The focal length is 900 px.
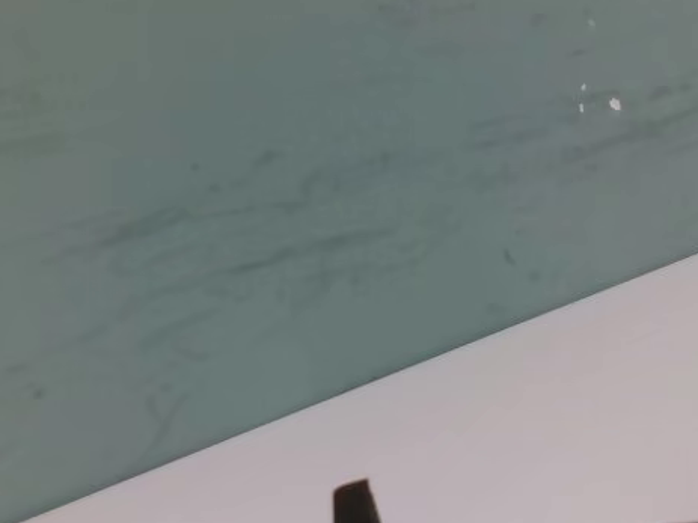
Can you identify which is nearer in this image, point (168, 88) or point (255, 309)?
point (168, 88)

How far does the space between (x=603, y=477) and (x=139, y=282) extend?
29.3 centimetres

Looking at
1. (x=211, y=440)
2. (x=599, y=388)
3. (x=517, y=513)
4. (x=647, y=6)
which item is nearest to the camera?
(x=517, y=513)

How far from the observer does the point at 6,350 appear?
0.533 metres

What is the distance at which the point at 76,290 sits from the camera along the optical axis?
21.30 inches

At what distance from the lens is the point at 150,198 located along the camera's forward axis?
54.8 cm

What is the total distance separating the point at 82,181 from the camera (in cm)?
53.4

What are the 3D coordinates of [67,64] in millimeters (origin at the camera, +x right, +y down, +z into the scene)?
(-160, -112, 522)

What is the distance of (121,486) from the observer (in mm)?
560

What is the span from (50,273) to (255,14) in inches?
7.78

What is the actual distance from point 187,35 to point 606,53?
0.954ft

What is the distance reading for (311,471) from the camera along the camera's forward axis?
506 millimetres

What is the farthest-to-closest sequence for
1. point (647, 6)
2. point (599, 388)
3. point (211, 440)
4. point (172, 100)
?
point (647, 6), point (211, 440), point (172, 100), point (599, 388)

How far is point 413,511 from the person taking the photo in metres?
0.432

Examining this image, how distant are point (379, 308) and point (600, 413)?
0.178 m

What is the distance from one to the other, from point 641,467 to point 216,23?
0.344m

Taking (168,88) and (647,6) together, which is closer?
(168,88)

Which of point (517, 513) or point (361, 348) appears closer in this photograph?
point (517, 513)

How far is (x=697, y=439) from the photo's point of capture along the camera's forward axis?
42.8 centimetres

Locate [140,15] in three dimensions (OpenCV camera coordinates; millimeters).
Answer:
(-120, -142, 532)

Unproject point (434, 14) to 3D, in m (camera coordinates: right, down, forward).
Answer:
(0.055, -0.159, 0.593)

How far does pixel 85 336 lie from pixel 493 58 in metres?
0.320

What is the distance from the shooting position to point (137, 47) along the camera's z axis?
53.4 centimetres
